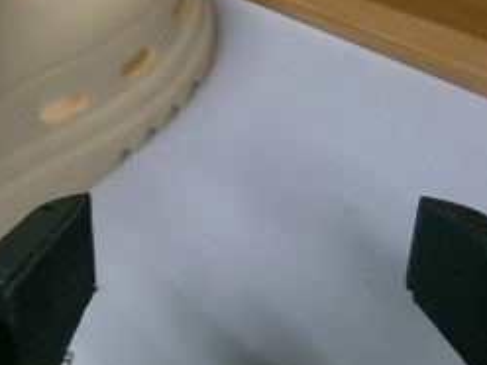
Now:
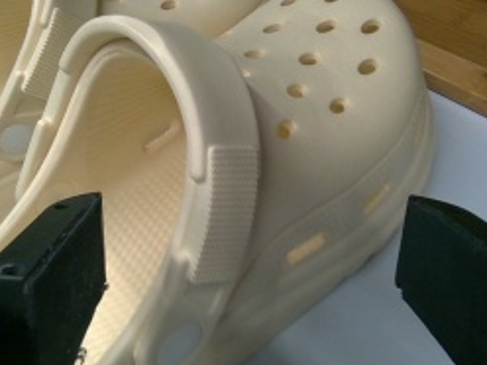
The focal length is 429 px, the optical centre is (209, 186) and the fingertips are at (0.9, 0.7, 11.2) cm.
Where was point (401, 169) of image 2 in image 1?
[163, 41]
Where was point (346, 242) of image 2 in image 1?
[113, 108]
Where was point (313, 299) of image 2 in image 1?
[94, 167]
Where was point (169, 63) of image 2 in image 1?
out of view
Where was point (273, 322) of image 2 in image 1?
[52, 185]
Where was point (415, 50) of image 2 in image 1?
out of view
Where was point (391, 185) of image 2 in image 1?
[155, 56]
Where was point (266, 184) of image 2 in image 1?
out of view
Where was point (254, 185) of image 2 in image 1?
out of view
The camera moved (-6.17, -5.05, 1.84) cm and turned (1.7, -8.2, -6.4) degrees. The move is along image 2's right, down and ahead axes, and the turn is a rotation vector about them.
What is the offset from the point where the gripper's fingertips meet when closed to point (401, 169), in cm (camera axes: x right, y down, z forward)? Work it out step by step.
Same point in image 1: (163, 41)
Lens distortion: small
Without the rotation = (163, 41) rotated by (-1.7, 8.2, 6.4) degrees = (240, 55)
Shift in x = 240 - 401 = -161 px
Pixels from centre = 240 - 209 = 31 px
Depth = (focal length · move right - pixels from centre · move ahead) / shift = (429 · (-6.17) - 31 · 1.84) / (-161) = (-2646.93 - 57.04) / (-161) = -2703.97 / (-161) = 16.8 cm
Right of the camera = (x - centre x) · depth / focal length = (401 - 209) · 16.8 / 429 = 7.5 cm
Down from the camera = (y - centre y) · depth / focal length = (169 - 186) · 16.8 / 429 = -0.7 cm
Offset = (right, down, depth) - fingertips = (7.5, -0.7, 16.8) - (0.9, 0.7, 11.2) = (6.6, -1.4, 5.6) cm
Between the fingers? no
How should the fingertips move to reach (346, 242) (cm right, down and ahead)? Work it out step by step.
Same point in image 1: (113, 108)
Lens distortion: small
Without the rotation = (113, 108) rotated by (-1.7, 8.2, 6.4) degrees = (184, 116)
Shift in x = 184 - 346 = -162 px
Pixels from centre = 184 - 209 = -25 px
Depth = (focal length · move right - pixels from centre · move ahead) / shift = (429 · (-6.17) - (-25) · 1.84) / (-162) = (-2646.93 - (-46)) / (-162) = -2600.93 / (-162) = 16.1 cm
Right of the camera = (x - centre x) · depth / focal length = (346 - 209) · 16.1 / 429 = 5.1 cm
Down from the camera = (y - centre y) · depth / focal length = (242 - 186) · 16.1 / 429 = 2.1 cm
Offset = (right, down, depth) - fingertips = (5.1, 2.1, 16.1) - (0.9, 0.7, 11.2) = (4.2, 1.4, 4.9) cm
Between the fingers? no
